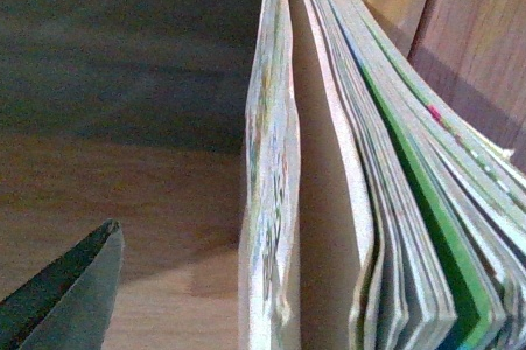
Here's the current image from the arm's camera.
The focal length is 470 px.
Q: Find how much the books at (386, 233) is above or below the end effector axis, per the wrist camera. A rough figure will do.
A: Up by 18 millimeters
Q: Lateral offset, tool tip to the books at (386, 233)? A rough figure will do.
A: Right by 11 millimeters
